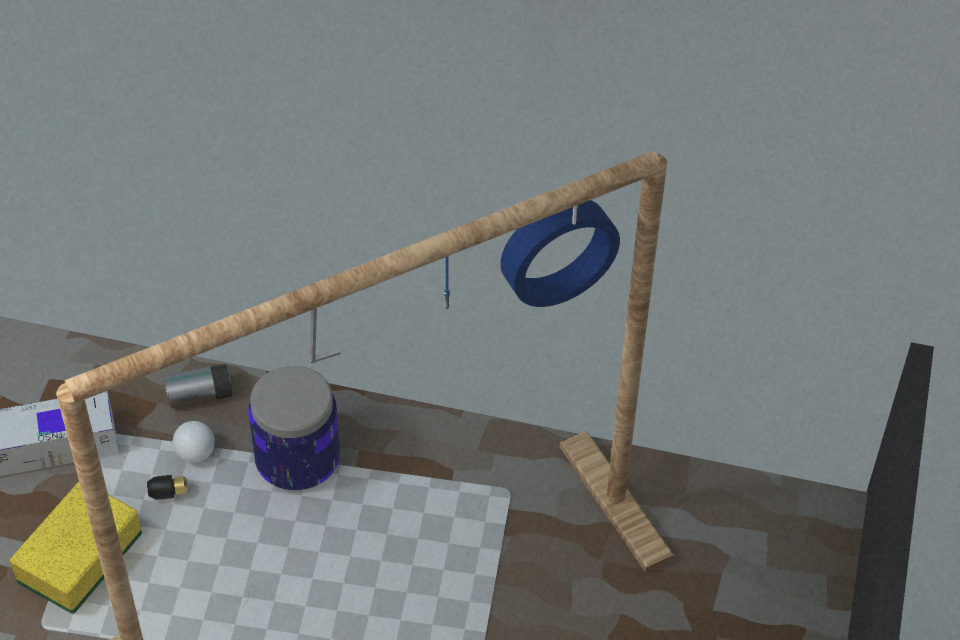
> How far away from the viewer does the plug at (166, 486) sit? Roughly is fine. Reply in plain English.
1.8 m, roughly.
> How far away from the viewer does the battery at (198, 385) sit? Roughly is fine. Reply in plain English.
I'd estimate 1.9 m.
> For this image, determine the depth of the surface at (946, 197). Roughly is fine. Reply in plain English.
3.3 m from the camera.
> Which is farther away in this picture, the surface at (422, 86) or the sponge at (69, 551)? Reply in plain English.
the surface at (422, 86)
> How far are the plug at (166, 486) and the sponge at (69, 551) from each other? Roughly is fine. Reply in plain English.
0.1 m
> The surface at (603, 422) vs the surface at (42, 524): is the first one farther from the camera?
Yes
> Given the jar at (294, 428) and the surface at (596, 9), return the one closer to the camera. Reply in plain English.
Going with the jar at (294, 428).
> Which is nearer in depth, the surface at (380, 387) or the surface at (846, 1)? Reply in plain English.
The surface at (380, 387) is in front.
